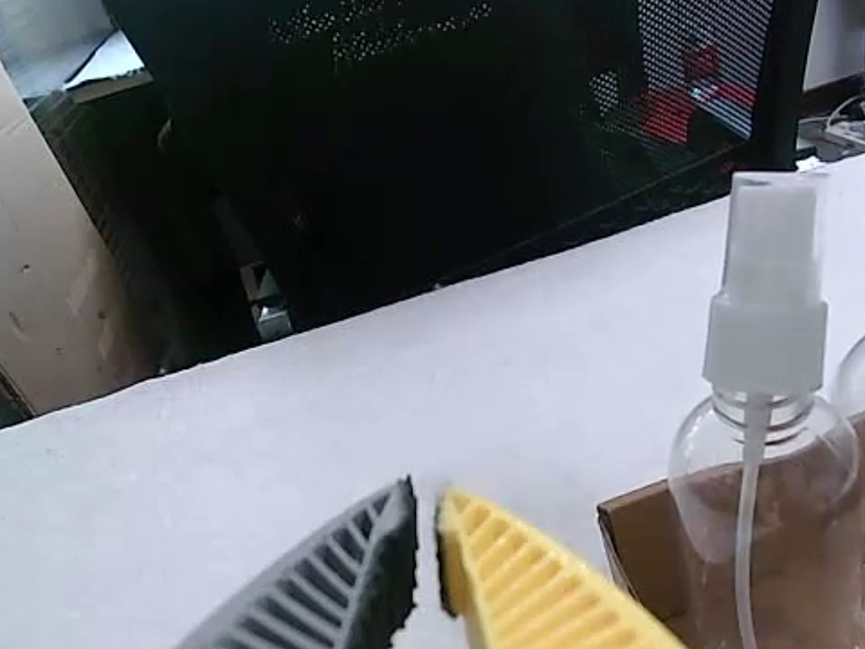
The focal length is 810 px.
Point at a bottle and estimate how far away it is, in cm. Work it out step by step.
Location: (764, 457)
Endpoints: (671, 466), (856, 449)
Span in pixels = √((856 - 671)² + (466 - 449)²) = 186 px
Physical span ≈ 4.0 cm
Depth = focal length × physical span / span in pixels = 810 × 4.0 / 186 = 17.4 cm
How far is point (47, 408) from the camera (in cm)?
110.3
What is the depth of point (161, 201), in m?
1.648
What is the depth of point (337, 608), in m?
0.102
